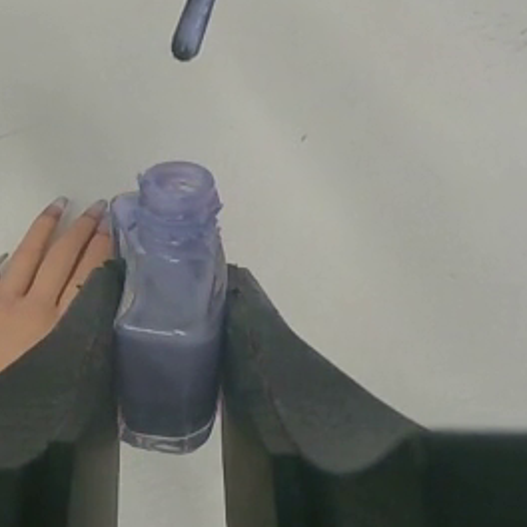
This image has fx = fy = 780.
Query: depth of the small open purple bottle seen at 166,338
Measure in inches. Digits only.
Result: 4.6
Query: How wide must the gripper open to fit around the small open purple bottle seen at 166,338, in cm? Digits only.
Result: 1.6
